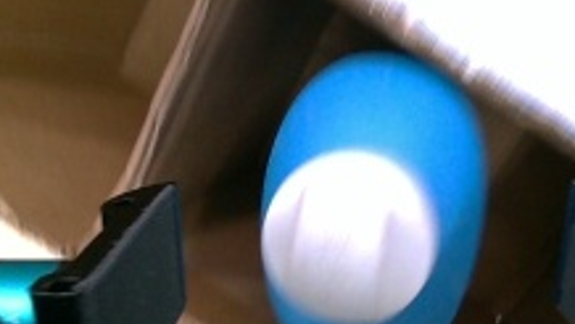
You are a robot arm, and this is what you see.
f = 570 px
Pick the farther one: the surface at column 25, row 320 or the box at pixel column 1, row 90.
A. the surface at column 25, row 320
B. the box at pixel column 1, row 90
B
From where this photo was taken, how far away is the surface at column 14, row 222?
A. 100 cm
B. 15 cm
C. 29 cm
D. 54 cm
B
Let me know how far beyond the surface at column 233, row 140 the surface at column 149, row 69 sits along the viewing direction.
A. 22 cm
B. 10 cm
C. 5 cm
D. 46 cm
B
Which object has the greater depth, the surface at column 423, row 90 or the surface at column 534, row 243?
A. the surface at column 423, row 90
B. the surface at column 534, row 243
B
